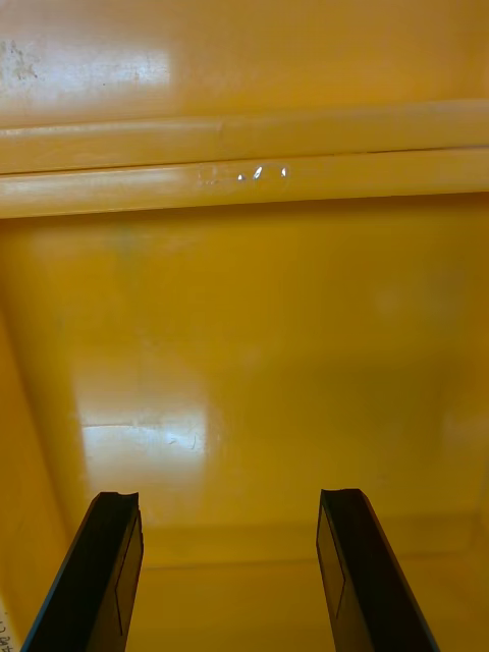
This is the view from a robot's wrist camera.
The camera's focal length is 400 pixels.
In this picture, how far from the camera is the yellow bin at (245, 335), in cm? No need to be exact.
23 cm.

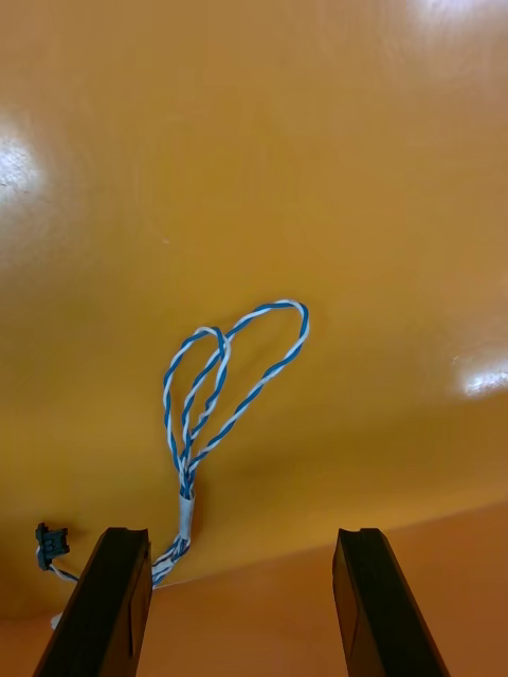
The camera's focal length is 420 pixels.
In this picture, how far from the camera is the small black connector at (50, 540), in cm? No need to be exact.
15 cm.

